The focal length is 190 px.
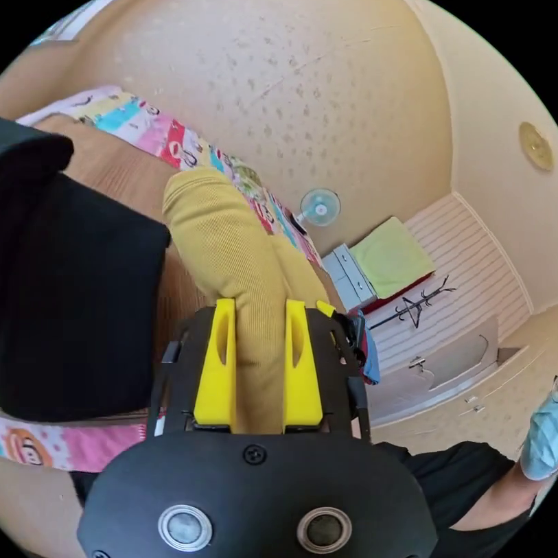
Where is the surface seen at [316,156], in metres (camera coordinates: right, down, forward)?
(0.323, -1.034, 1.452)

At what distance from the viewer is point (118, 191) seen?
346 mm

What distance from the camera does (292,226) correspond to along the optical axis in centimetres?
160.5

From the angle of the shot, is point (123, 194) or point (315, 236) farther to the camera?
point (315, 236)

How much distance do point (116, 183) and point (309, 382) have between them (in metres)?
0.579

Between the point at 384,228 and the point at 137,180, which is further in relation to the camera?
the point at 384,228

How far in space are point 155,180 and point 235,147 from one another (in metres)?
0.989

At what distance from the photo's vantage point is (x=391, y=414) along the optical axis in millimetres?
1792

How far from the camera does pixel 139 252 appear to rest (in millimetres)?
221

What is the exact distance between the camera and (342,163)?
155.2cm

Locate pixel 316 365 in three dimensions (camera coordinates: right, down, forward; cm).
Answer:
(1.7, 3.7, 7.7)

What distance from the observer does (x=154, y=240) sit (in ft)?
0.826

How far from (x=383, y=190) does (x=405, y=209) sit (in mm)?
610

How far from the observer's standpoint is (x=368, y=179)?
1752 millimetres

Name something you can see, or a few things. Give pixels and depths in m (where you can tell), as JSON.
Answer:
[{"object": "striped mat", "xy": [123, 173], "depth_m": 0.384}, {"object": "black folded garment", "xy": [42, 276]}, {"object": "fan", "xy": [320, 206], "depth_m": 1.598}, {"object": "patterned quilt", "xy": [158, 135]}, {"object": "khaki long sleeve", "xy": [233, 256]}]

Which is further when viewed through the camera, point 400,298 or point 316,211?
point 400,298

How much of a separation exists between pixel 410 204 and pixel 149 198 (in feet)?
9.305

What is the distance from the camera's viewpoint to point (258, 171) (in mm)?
1446
